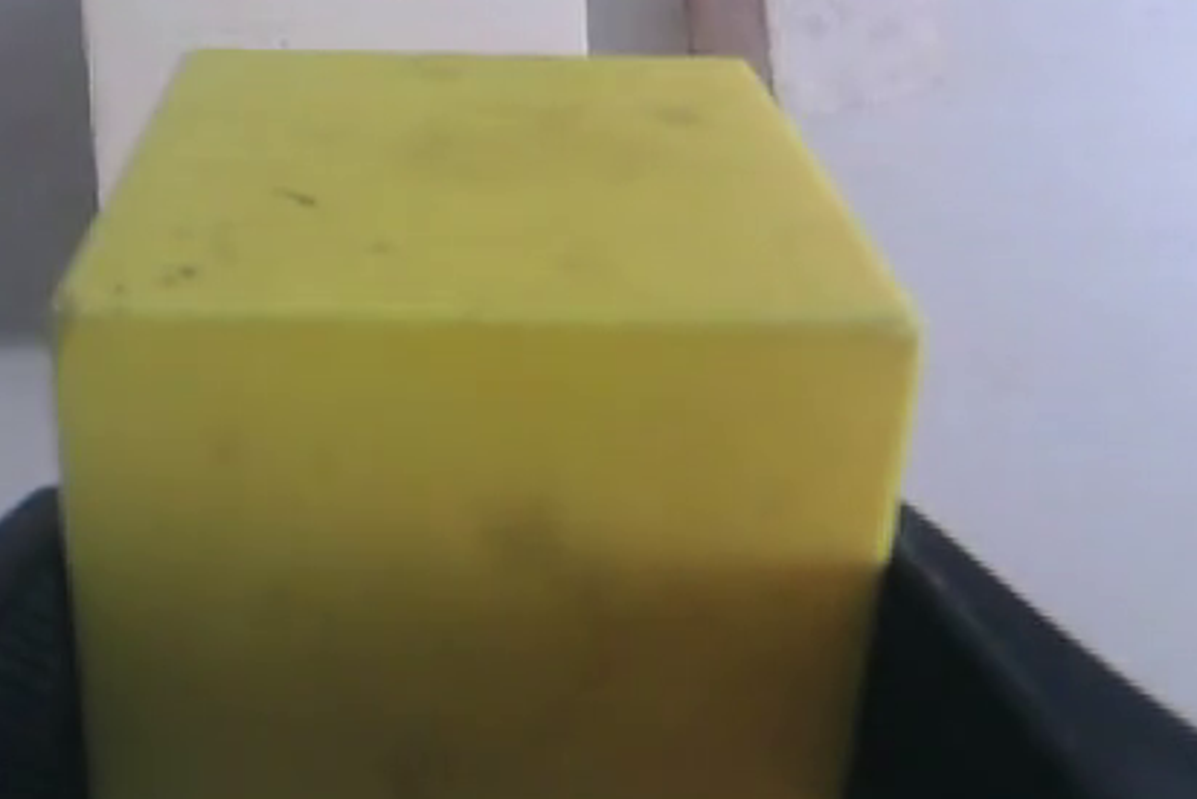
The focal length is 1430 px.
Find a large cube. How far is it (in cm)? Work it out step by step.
Position in the image: (486, 382)
Opposite edges: (65, 501), (893, 501)
Size in pixels = 893 - 65 = 828 px
True size ≈ 5.8 cm
Distance = focal length * true size / size in pixels = 1430 * 5.8 / 828 = 10.0 cm
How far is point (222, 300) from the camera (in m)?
0.10
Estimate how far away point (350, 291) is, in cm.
9.7
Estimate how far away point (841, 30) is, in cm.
29.0
